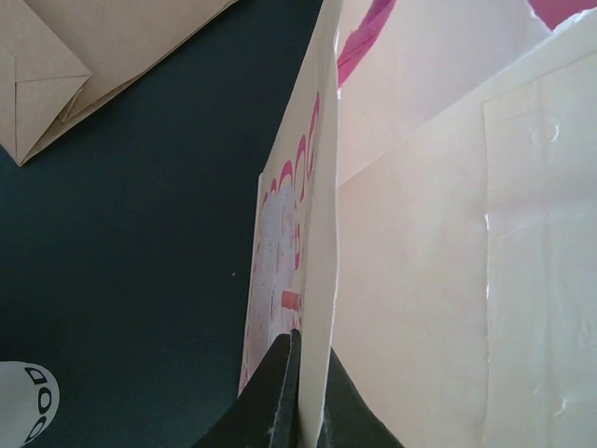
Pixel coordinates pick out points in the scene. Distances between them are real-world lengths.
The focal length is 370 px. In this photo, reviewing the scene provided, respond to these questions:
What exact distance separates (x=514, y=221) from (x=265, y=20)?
324 millimetres

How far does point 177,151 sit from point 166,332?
0.557 ft

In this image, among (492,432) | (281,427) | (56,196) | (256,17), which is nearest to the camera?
(281,427)

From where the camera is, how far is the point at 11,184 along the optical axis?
34.7 cm

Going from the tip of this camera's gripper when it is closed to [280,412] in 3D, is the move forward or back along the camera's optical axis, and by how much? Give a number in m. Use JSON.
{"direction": "back", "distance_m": 0.038}

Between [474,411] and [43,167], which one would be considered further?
[43,167]

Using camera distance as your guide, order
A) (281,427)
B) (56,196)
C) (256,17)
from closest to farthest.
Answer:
(281,427) → (56,196) → (256,17)

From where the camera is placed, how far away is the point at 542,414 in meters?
0.29

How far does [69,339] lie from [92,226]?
3.98 inches

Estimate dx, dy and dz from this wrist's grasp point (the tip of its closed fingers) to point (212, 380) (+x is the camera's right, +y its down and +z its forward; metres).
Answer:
(-0.075, 0.097, 0.211)

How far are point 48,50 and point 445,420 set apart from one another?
47.9 centimetres

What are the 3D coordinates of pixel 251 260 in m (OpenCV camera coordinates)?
(-0.044, 0.031, 0.329)

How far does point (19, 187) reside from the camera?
34.7 cm

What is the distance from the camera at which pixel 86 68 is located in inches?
13.11

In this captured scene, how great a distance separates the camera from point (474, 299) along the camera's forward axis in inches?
12.47

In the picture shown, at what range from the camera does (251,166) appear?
1.156 feet

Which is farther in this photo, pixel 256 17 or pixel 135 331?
pixel 256 17

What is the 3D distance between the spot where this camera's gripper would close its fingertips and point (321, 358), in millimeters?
24

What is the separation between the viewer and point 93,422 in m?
0.30

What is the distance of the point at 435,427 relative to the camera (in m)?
0.28

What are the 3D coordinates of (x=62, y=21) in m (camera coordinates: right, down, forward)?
(-0.247, -0.213, 0.377)

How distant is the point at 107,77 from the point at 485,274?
41.0 cm

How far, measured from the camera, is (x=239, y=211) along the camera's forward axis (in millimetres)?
342

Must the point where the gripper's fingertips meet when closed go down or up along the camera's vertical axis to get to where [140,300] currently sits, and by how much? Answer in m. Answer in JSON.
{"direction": "down", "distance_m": 0.032}

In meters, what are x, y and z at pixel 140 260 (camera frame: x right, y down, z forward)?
(-0.145, 0.032, 0.330)

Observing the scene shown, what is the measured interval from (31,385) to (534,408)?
0.39 meters

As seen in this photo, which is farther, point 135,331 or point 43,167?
point 43,167
